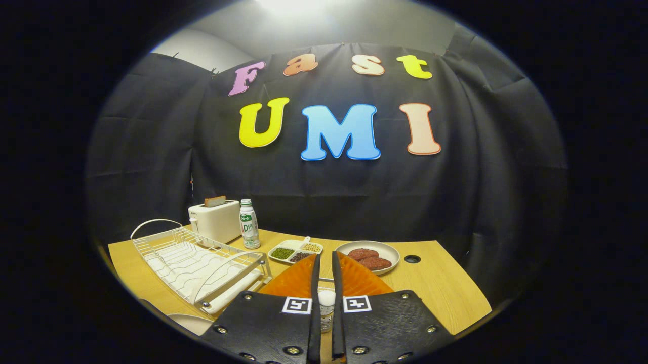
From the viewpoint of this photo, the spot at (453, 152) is 59 centimeters away.
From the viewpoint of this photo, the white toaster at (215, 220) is 45 centimeters away.
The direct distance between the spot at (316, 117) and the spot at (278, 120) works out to 19 centimeters.
